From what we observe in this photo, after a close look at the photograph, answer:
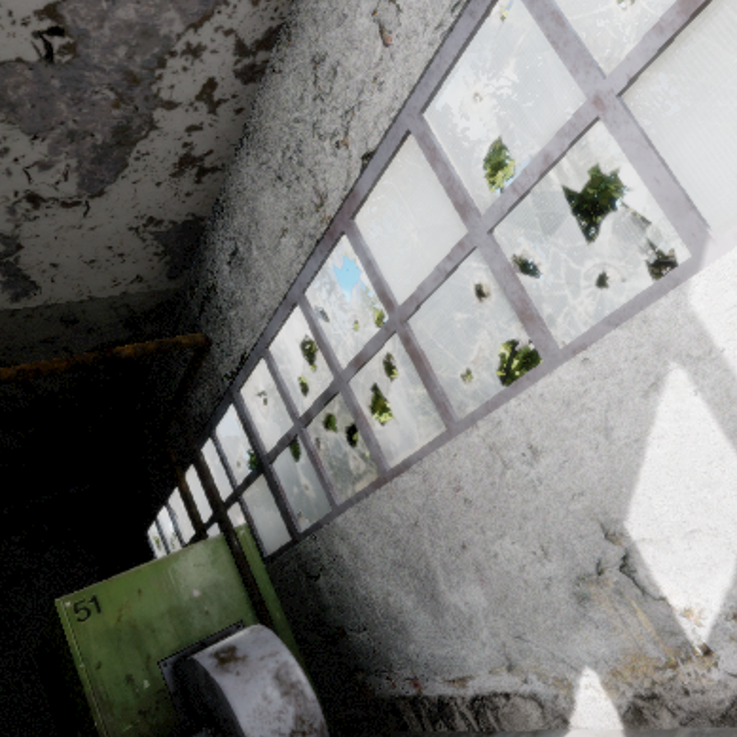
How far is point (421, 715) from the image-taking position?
678 cm

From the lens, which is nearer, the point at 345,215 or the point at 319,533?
the point at 345,215

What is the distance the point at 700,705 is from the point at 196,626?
187 inches

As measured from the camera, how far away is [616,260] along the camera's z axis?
29.4ft

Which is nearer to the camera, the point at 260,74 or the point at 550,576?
the point at 550,576

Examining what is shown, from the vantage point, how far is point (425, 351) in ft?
18.4

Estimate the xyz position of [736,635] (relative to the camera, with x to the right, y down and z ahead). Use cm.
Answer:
(231, 168, 364)

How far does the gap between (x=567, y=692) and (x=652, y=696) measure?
0.84 meters

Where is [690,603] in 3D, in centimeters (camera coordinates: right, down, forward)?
(213, 155, 385)

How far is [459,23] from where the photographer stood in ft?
14.5

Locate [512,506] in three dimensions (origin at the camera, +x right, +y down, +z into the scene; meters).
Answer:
(1.21, 1.15, 4.95)

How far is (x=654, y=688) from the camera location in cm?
421

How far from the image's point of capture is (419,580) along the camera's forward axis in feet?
20.5

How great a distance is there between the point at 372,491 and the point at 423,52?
14.1 ft

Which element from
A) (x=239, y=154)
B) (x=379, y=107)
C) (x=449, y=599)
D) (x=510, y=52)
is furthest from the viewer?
(x=510, y=52)

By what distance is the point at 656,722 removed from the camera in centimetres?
425

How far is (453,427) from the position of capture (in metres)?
5.38

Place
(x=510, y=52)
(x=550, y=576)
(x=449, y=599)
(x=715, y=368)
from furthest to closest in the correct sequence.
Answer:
(x=510, y=52) > (x=449, y=599) > (x=550, y=576) > (x=715, y=368)

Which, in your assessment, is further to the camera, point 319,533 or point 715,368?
point 319,533

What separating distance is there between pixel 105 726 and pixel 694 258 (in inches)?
246

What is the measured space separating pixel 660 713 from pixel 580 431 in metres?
2.12

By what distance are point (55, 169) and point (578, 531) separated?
6143 millimetres

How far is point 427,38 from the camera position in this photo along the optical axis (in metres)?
4.64
